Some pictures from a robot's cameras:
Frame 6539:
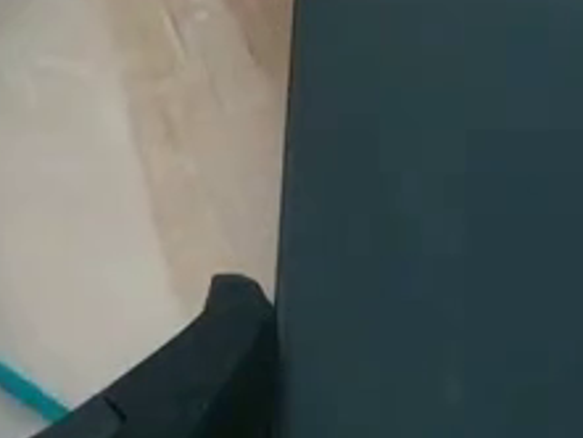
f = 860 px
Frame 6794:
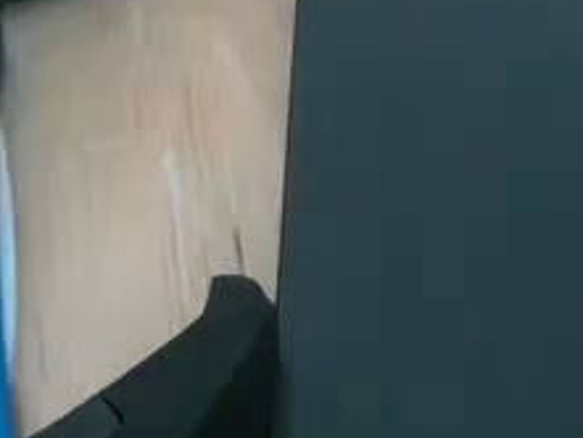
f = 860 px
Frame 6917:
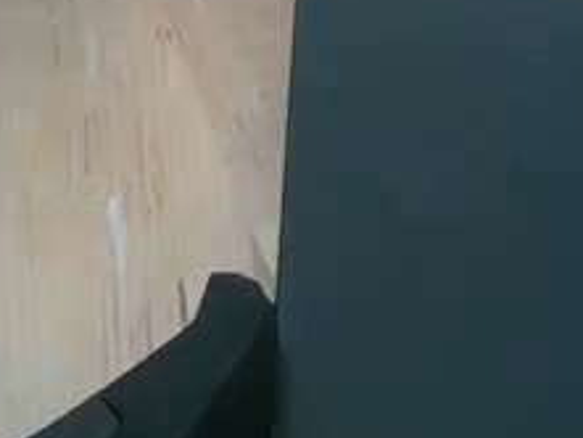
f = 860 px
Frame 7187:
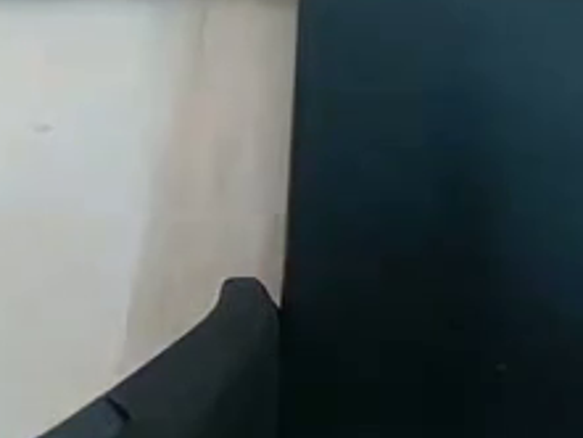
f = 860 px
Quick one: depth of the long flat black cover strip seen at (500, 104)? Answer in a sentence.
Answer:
From the lens, the long flat black cover strip seen at (500, 104) is about 0.091 meters away.
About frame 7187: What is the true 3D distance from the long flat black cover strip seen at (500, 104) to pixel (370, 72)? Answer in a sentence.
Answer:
The 3D distance between the long flat black cover strip seen at (500, 104) and pixel (370, 72) comes to 0.015 meters.
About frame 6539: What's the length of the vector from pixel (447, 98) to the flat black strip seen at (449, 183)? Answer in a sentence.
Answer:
The straight-line distance between pixel (447, 98) and the flat black strip seen at (449, 183) is 0.015 meters.
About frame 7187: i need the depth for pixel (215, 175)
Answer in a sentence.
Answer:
The camera depth at pixel (215, 175) is 0.157 meters.
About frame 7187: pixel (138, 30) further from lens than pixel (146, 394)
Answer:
Yes
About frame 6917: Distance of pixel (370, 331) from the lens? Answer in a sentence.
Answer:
The distance between the lens and pixel (370, 331) is 0.093 meters.
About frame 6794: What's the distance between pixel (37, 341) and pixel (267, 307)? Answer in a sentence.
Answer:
In the real scene, pixel (37, 341) and pixel (267, 307) are separated by 0.030 meters, point to point.
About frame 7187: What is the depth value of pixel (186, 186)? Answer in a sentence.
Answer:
From where the picture was taken, pixel (186, 186) is about 0.156 meters away.
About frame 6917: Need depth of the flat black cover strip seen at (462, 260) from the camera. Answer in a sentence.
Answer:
The camera depth at the flat black cover strip seen at (462, 260) is 0.098 meters.
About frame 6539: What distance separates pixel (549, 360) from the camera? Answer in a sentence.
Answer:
From the lens, pixel (549, 360) is about 0.090 meters away.
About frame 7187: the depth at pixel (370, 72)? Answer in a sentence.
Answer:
Measured from the camera, pixel (370, 72) is 0.094 meters away.
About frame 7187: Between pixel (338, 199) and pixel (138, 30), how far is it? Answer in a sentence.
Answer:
From pixel (138, 30) to pixel (338, 199) it is 0.079 meters.
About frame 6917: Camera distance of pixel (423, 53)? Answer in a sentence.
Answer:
Along the camera's viewing axis, pixel (423, 53) is 0.120 meters out.
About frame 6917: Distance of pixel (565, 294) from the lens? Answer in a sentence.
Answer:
From where the picture was taken, pixel (565, 294) is about 0.093 meters away.
